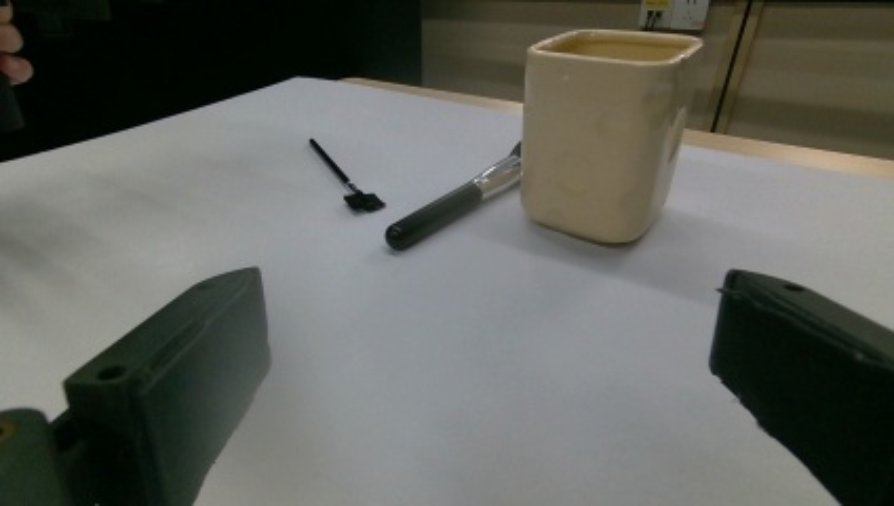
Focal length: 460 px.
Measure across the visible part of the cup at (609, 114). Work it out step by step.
Real size ≈ 13.4 cm
Endpoints: (600, 241), (616, 31)
Apparent size = √((616 - 600)² + (241 - 31)²) = 211 px
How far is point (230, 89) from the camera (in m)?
0.929
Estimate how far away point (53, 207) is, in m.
0.365
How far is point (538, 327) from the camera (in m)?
0.228
